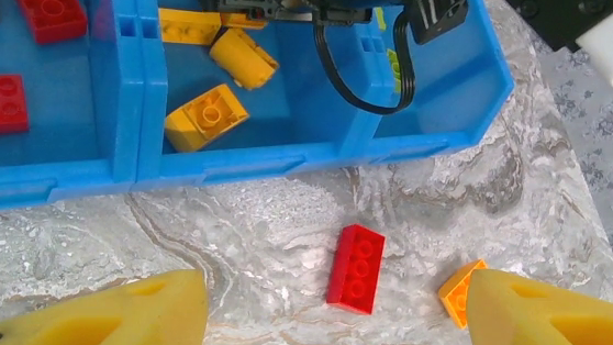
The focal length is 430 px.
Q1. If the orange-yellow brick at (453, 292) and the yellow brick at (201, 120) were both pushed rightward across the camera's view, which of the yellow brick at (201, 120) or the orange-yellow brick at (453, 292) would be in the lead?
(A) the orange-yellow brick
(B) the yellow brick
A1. A

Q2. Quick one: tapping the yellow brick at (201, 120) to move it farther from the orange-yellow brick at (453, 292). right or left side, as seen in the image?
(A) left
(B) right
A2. B

